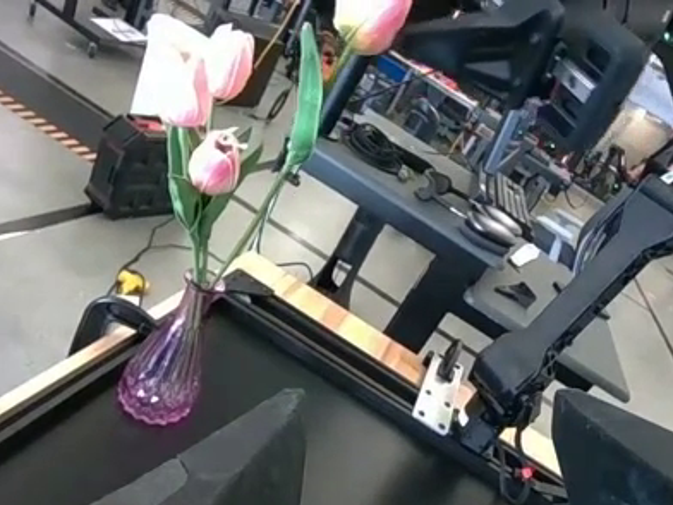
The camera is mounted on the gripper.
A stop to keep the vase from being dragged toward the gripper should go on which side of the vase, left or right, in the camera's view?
Right.
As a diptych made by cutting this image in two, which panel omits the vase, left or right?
Right.
